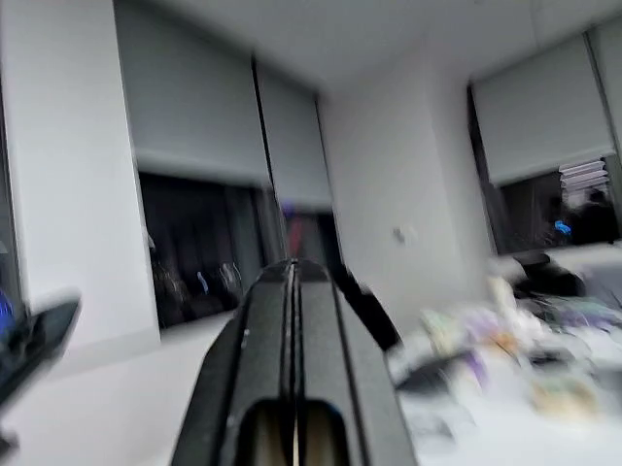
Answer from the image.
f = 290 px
what is distance of the white table located at 545,433 to the camera
Roughly 60.8 centimetres
what is distance of the spot at 276,272 to the camera
Roughly 8.3 centimetres
what is distance of the spot at 265,312 to the camera
Roughly 7.0 centimetres
what is distance of the spot at 292,262 to the camera
Roughly 9.0 centimetres
